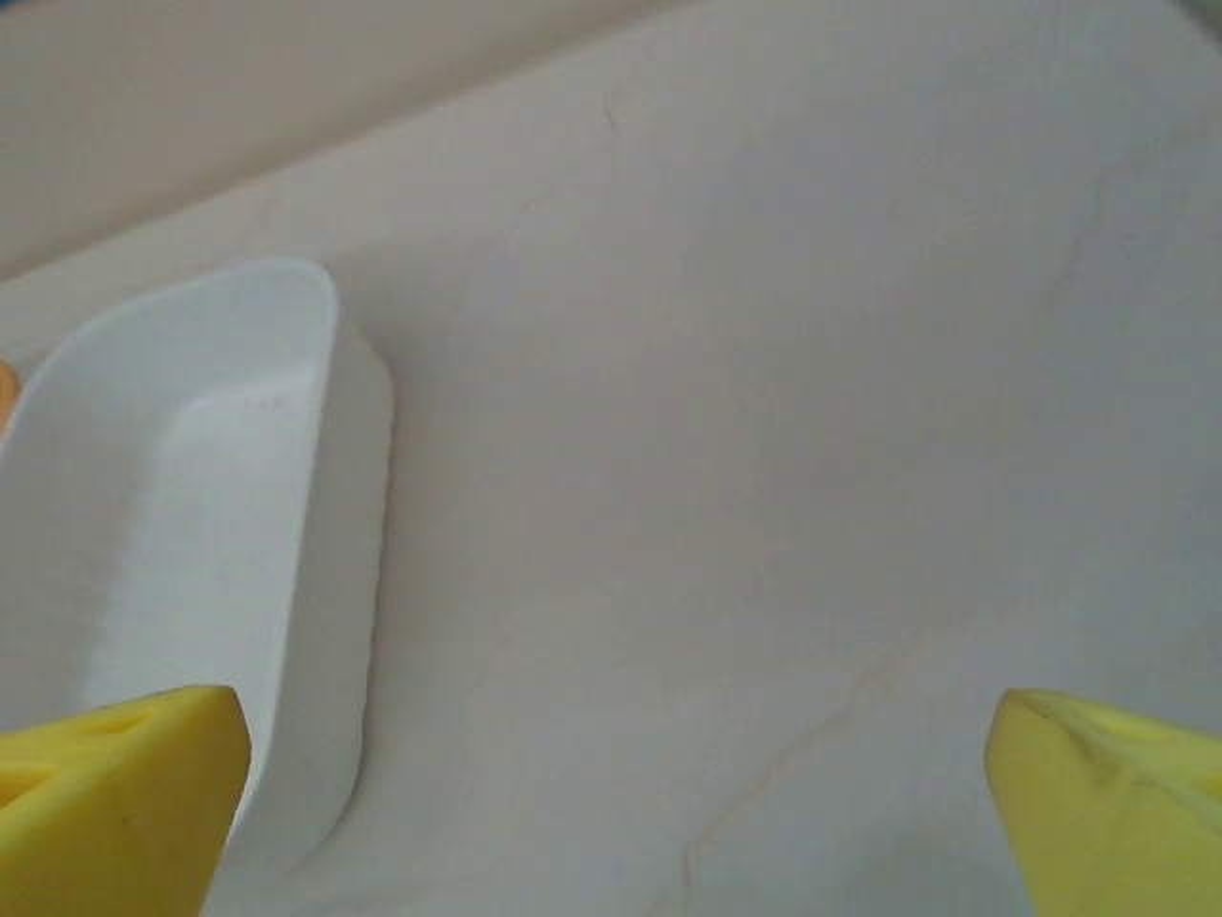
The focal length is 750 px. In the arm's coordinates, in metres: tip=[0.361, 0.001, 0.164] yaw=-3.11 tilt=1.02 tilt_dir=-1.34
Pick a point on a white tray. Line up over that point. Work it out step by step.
White tray: at (172, 516)
Spot straight below the gripper: (767, 822)
Error right in the picture ≈ -0.263 m
Error up in the picture ≈ 0.130 m
Picture right, in the arm's axes = (cos(yaw), sin(yaw)) = (cos(-3.11), sin(-3.11)) = (-1.000, -0.032)
Picture up, in the arm's axes = (-sin(yaw), cos(yaw)) = (0.032, -1.000)
Move = error right × picture right + error up × picture up = -0.263 × (-1.000, -0.032) + 0.130 × (0.032, -1.000) = (0.267, -0.122) m
Goal = tip + move = (0.361, 0.001) + (0.267, -0.122) = (0.628, -0.121) m
Length of the move = √(0.267² + (-0.122)²) = 0.294 m
Lined up before moving (within 0.02 m)? 0.294 ≥ 0.02, so no
